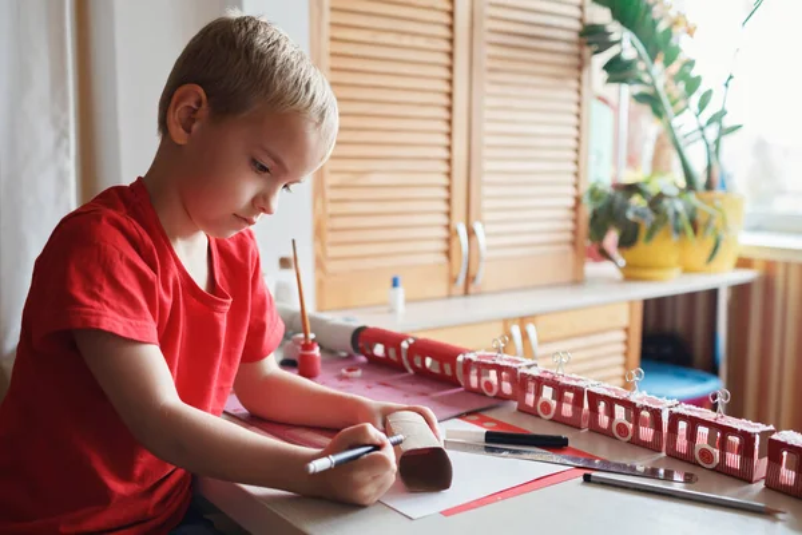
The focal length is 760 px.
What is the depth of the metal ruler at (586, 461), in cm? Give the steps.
Edge pixels: (446, 442), (695, 478)
True size parallel to the image plane ≈ 29.8 cm
Apparent size = √((695 - 446)² + (478 - 442)²) = 252 px
Distance = focal length · true size / apparent size = 760 · 29.8 / 252 = 89.9 cm
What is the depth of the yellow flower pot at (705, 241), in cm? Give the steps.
Edge pixels: (712, 191), (712, 273)
True size parallel to the image plane ≈ 27.0 cm
Apparent size = 273 - 191 = 82 px
Distance = focal length · true size / apparent size = 760 · 27.0 / 82 = 250.2 cm
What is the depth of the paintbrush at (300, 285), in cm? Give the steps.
Edge pixels: (294, 238), (307, 340)
True size parallel to the image plane ≈ 17.0 cm
Apparent size = √((307 - 294)² + (340 - 238)²) = 103 px
Distance = focal length · true size / apparent size = 760 · 17.0 / 103 = 125.4 cm
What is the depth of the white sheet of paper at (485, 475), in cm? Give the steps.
Edge pixels: (405, 516), (558, 465)
True size parallel to the image plane ≈ 17.8 cm
Apparent size = √((558 - 405)² + (516 - 465)²) = 161 px
Distance = focal length · true size / apparent size = 760 · 17.8 / 161 = 84.0 cm
